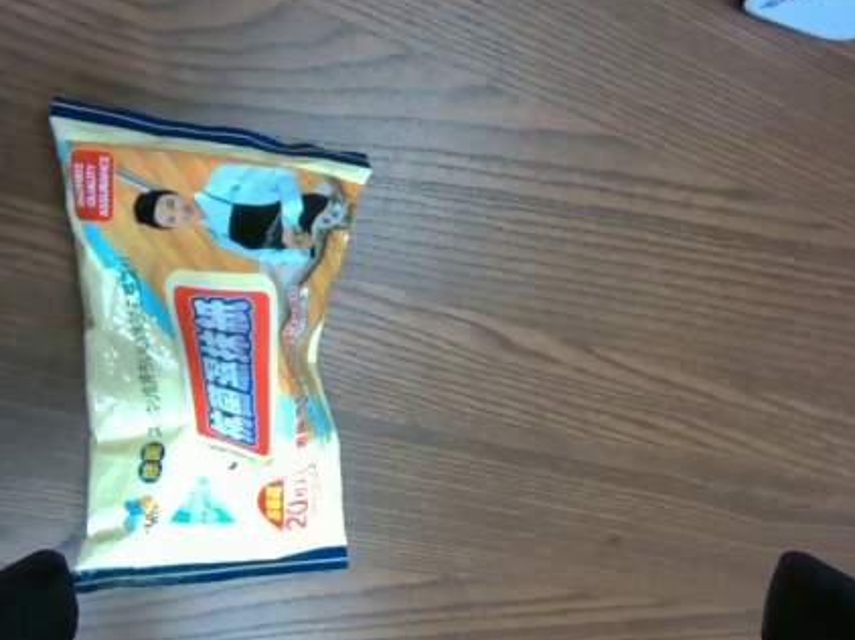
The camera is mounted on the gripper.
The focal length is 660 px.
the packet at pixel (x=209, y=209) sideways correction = Left 8.4 centimetres.
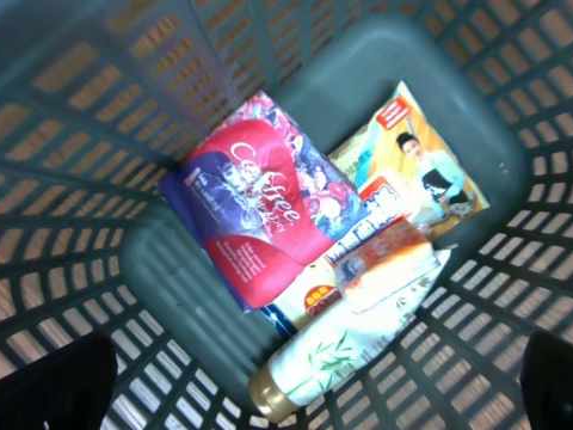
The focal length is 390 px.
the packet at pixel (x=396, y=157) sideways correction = Right 7.0 centimetres.
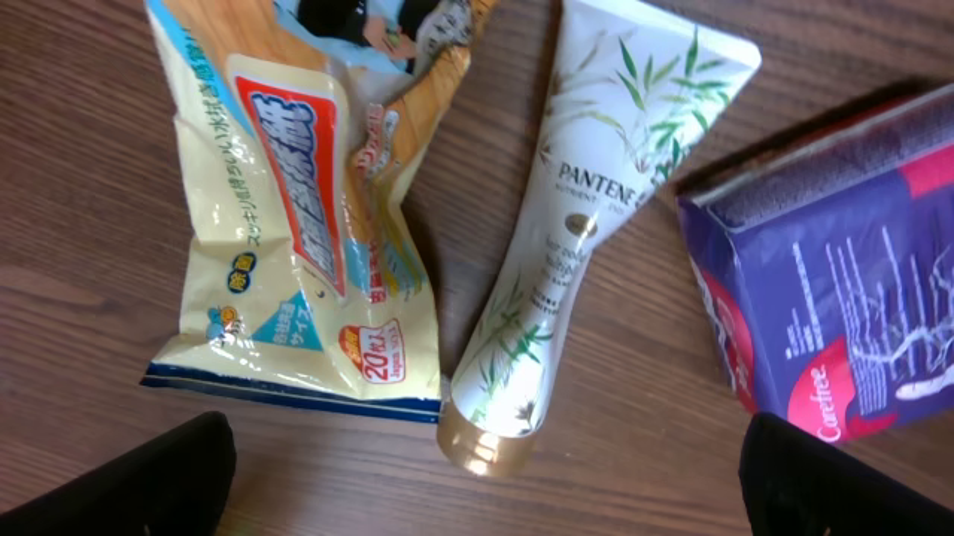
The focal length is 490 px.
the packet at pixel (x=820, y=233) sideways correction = Right 12.4 centimetres.
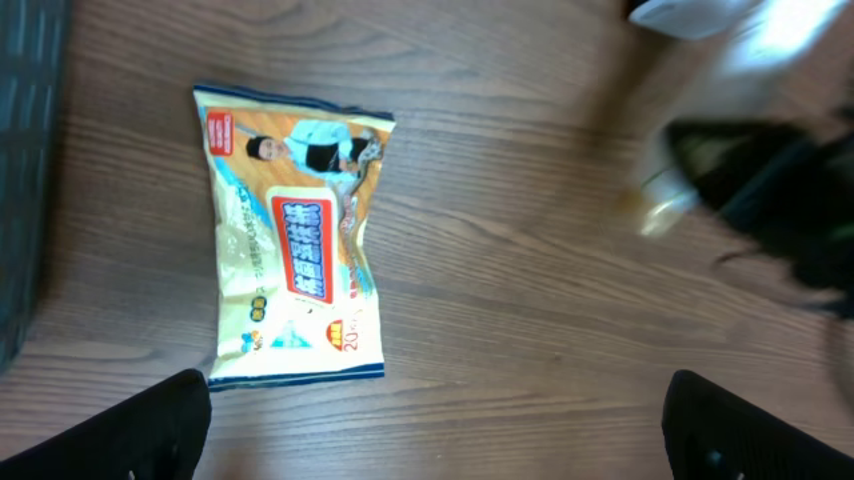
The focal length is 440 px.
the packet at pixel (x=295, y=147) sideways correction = Left 9.0 centimetres.
